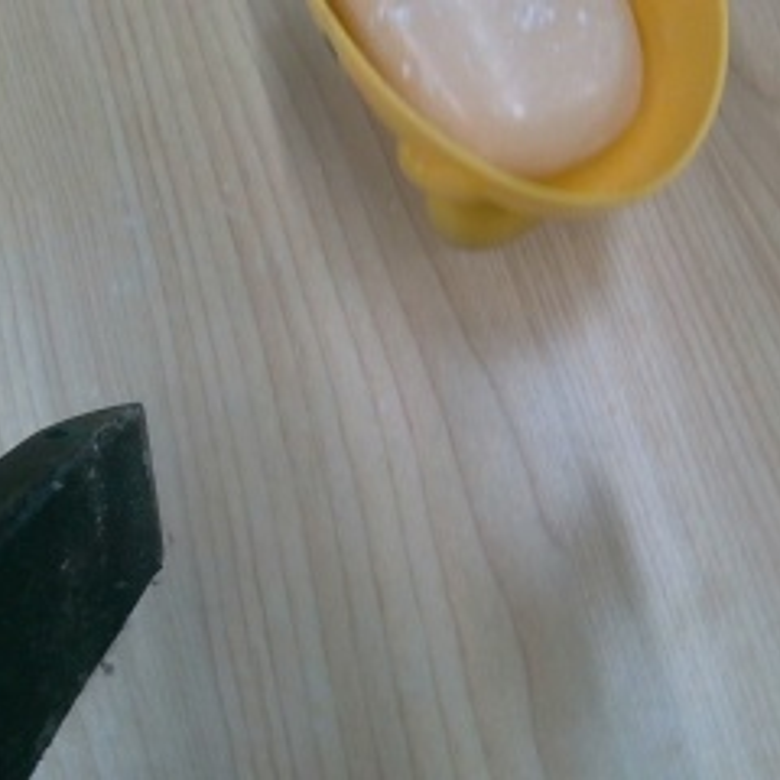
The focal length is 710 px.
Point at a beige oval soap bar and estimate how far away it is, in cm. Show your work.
Pixel: (518, 69)
Endpoints: (398, 87), (638, 87)
Span in the image = 638 - 398 = 240 px
Physical span ~ 4.8 cm
Distance = focal length * physical span / span in the image = 710 * 4.8 / 240 = 14.2 cm
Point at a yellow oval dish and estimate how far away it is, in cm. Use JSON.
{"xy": [476, 199], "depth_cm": 14.0}
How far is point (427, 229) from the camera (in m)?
0.18
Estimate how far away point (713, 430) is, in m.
0.17
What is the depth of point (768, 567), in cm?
16.4
